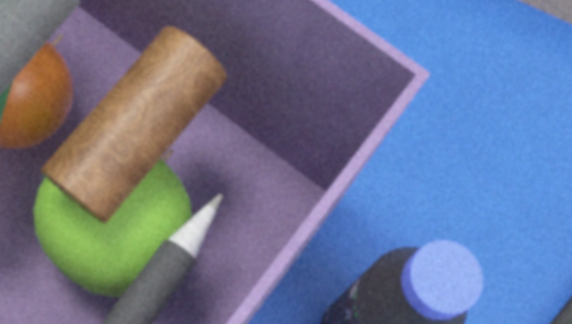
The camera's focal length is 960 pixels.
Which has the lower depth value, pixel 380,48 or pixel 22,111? Of pixel 380,48 and pixel 22,111, the lower depth value goes to pixel 380,48.
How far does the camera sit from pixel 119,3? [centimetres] Pixel 119,3 sits 52.7 cm from the camera.
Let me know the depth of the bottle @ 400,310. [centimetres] The depth at the bottle @ 400,310 is 41.2 cm.
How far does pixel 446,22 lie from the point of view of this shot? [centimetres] From the lens, pixel 446,22 is about 60.8 cm away.
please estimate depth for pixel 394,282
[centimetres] From the lens, pixel 394,282 is about 41.4 cm away.
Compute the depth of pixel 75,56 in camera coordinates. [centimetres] The camera sees pixel 75,56 at a depth of 55.6 cm.
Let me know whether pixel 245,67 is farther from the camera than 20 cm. Yes
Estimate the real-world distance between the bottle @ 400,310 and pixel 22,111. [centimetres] In the real scene, the bottle @ 400,310 and pixel 22,111 are separated by 21.4 cm, point to point.
